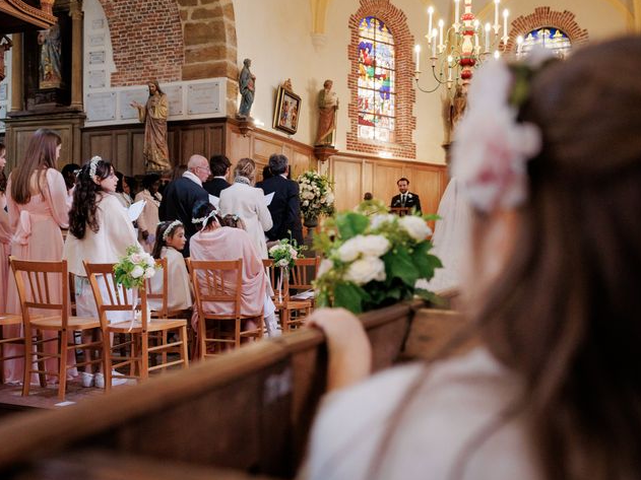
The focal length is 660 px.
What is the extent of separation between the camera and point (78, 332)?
6823mm

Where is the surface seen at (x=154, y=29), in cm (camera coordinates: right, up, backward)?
(-246, 312, -984)

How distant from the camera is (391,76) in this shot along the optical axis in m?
14.5

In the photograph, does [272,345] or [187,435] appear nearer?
[187,435]

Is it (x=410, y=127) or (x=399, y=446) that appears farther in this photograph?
(x=410, y=127)

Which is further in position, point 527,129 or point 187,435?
point 187,435

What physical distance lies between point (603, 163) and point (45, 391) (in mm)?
4942

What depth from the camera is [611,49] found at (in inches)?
29.4

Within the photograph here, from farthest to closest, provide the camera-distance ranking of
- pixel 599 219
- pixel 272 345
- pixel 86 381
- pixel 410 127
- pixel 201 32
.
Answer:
pixel 410 127
pixel 201 32
pixel 86 381
pixel 272 345
pixel 599 219

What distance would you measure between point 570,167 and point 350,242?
55.0 inches

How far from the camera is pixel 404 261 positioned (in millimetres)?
2187

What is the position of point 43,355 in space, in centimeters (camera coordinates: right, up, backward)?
(-203, -85, -487)

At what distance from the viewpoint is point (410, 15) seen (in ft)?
46.9

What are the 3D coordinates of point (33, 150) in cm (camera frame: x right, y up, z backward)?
(-227, 71, -524)

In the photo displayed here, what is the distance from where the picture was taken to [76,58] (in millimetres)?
10438

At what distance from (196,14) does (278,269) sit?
4.05 m

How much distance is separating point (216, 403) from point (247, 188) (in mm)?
6224

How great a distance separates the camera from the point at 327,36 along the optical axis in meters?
12.7

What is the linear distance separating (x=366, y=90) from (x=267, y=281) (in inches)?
349

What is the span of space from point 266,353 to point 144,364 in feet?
11.4

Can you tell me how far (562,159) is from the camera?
718 mm

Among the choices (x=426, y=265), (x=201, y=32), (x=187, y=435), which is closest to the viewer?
(x=187, y=435)

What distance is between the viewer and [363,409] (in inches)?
31.7
